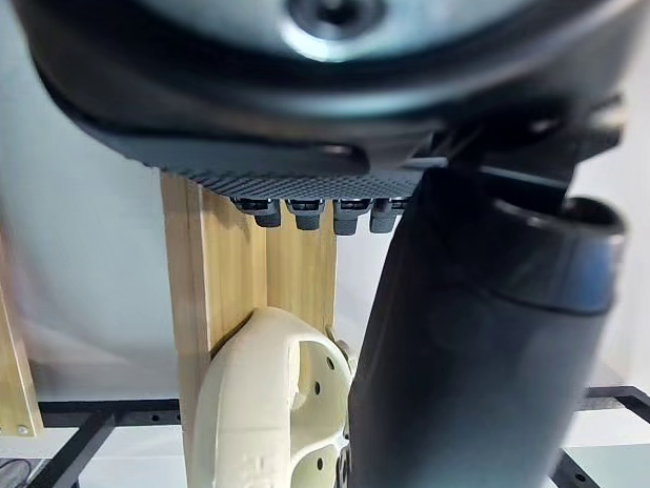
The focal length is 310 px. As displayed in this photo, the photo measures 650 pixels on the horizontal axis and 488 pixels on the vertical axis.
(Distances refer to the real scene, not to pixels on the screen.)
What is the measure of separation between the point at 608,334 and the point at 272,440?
1.843 feet

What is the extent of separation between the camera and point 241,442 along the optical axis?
98 mm

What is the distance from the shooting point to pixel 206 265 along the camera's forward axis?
117mm

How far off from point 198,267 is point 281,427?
6.3 centimetres

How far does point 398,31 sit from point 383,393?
0.201 ft

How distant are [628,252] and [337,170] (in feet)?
1.79

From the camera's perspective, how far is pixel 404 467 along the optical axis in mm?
59

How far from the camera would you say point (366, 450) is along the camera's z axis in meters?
0.07

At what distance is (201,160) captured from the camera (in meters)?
0.06

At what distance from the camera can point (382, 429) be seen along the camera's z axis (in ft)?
0.20

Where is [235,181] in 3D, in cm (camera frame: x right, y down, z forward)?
(-2.1, -1.4, 7.4)

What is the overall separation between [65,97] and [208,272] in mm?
74

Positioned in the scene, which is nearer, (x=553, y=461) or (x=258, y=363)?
(x=553, y=461)

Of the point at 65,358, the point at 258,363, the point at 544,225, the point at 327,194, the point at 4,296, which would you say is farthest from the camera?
the point at 65,358

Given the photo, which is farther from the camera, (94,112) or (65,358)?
(65,358)

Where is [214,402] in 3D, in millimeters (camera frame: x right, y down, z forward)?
(-38, 54, 106)

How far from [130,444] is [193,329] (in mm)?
431

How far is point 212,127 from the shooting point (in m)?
0.06

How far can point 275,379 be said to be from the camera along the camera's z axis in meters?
0.11

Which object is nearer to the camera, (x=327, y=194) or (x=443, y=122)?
(x=443, y=122)

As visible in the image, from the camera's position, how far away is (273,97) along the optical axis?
0.05 metres

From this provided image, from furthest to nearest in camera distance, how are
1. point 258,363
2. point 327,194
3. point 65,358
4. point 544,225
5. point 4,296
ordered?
point 65,358, point 4,296, point 258,363, point 327,194, point 544,225

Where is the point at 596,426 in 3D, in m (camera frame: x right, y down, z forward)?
(0.427, 0.286, 0.460)
